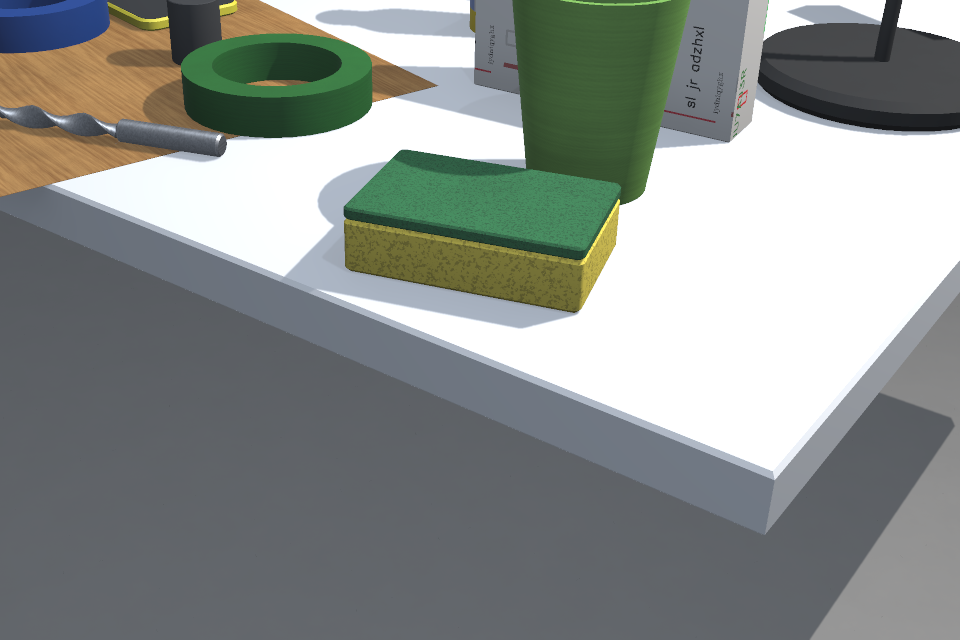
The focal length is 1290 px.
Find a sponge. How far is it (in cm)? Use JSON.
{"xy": [483, 229], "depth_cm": 56.3}
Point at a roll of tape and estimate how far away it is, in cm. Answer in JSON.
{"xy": [277, 103], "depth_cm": 71.6}
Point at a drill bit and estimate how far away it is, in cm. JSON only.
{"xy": [122, 130], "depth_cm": 70.6}
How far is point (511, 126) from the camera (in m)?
0.752
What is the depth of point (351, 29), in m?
0.897
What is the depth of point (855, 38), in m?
0.854
